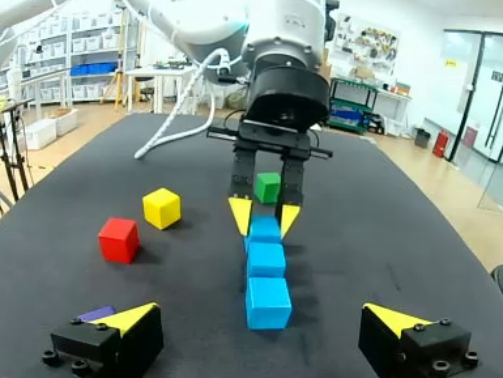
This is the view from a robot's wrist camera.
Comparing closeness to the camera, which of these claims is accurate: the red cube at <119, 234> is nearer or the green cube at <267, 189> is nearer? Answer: the red cube is nearer
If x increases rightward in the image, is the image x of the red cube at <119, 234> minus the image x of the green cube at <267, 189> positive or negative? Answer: negative
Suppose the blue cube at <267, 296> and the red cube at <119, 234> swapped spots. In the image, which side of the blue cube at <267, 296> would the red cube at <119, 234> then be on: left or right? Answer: right
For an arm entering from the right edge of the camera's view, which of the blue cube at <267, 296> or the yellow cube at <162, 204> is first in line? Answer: the blue cube
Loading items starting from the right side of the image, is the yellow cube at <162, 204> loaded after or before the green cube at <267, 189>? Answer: after
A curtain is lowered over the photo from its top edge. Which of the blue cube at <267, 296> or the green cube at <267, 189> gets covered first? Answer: the green cube
